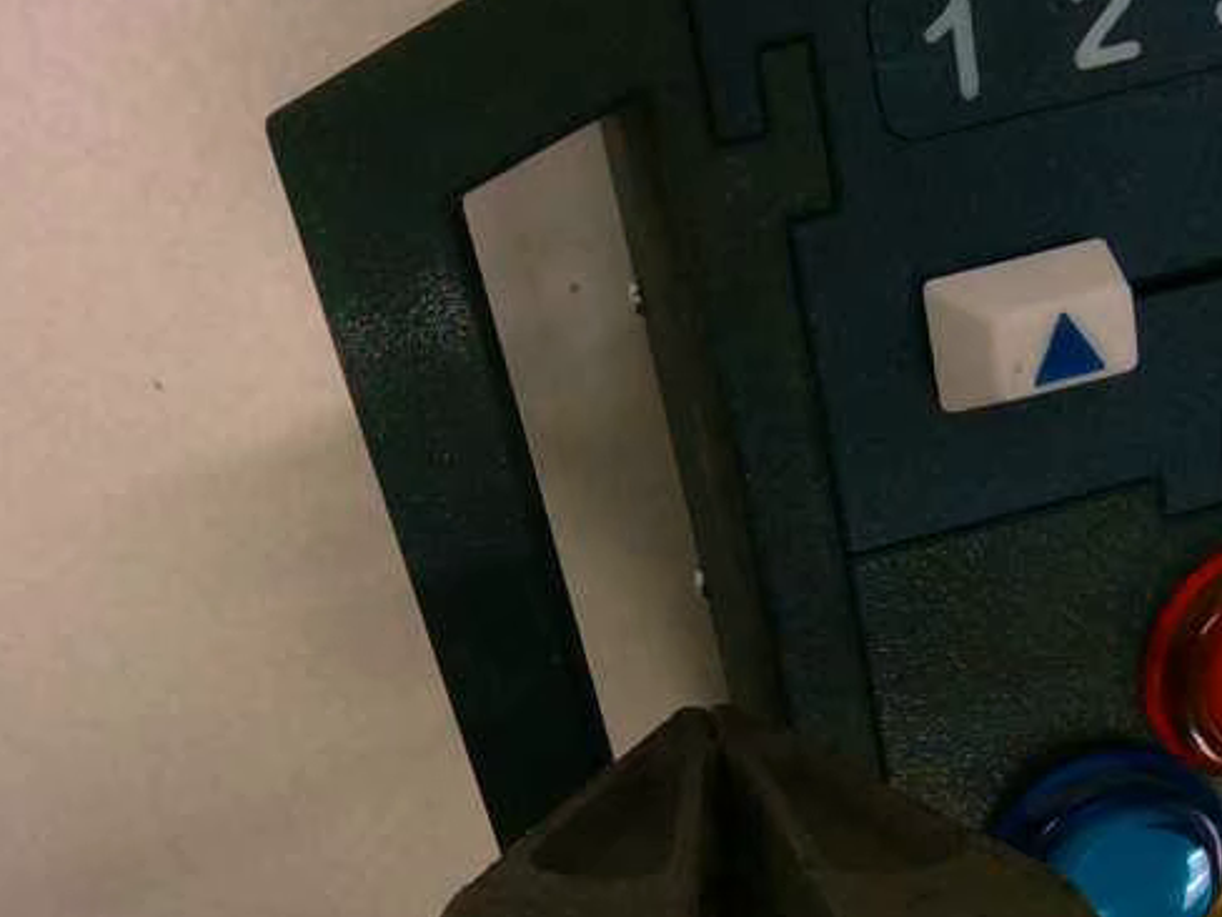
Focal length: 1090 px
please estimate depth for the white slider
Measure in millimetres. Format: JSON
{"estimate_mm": 106}
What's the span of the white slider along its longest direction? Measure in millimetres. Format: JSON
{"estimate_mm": 20}
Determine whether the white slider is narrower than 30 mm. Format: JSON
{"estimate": true}
